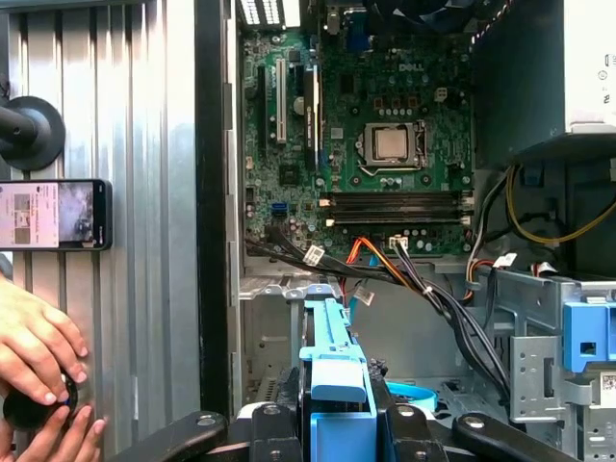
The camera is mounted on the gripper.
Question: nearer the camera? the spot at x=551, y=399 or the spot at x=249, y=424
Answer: spot at x=249, y=424

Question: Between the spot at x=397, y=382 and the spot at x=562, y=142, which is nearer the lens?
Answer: spot at x=562, y=142

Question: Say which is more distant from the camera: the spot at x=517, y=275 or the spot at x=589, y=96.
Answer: spot at x=517, y=275

